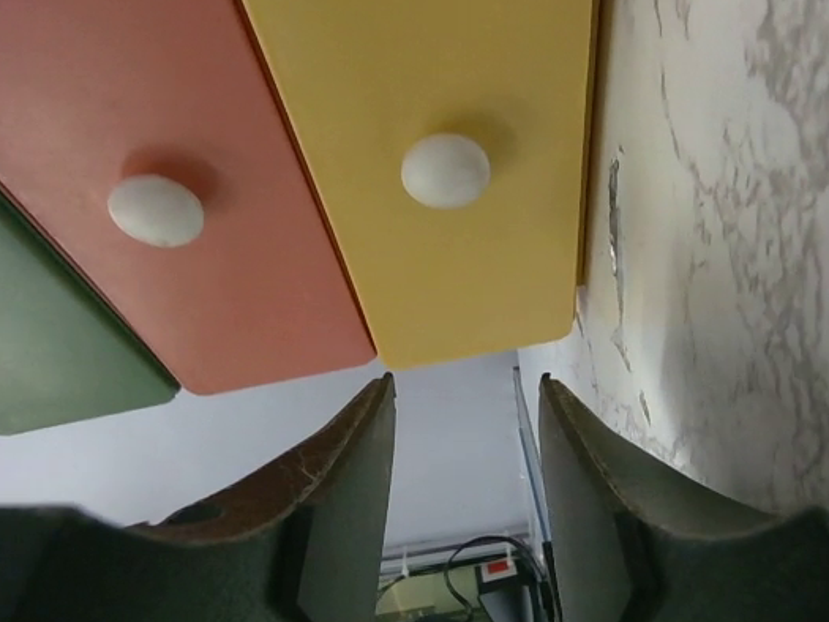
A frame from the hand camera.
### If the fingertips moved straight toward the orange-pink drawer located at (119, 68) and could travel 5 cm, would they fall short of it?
Yes

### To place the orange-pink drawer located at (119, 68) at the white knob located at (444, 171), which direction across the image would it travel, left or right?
Right

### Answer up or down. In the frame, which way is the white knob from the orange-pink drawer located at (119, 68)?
Down

